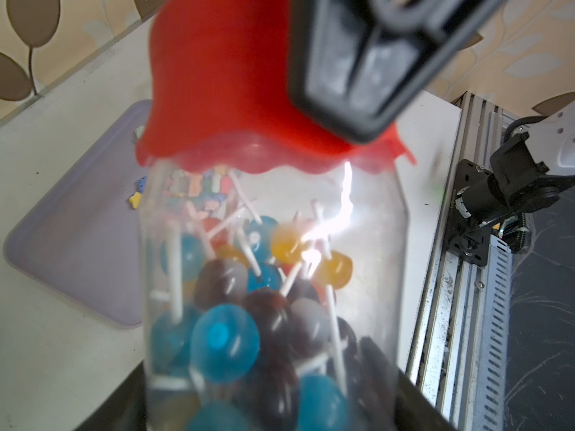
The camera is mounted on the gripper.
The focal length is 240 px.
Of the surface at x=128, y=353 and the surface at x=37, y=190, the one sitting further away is the surface at x=37, y=190.
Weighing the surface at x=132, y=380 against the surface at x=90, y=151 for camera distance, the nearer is the surface at x=132, y=380.
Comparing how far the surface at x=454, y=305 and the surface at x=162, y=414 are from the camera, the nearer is the surface at x=162, y=414.
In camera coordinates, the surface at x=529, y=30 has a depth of 496 millimeters.
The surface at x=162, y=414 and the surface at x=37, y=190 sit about 428 millimeters from each other.
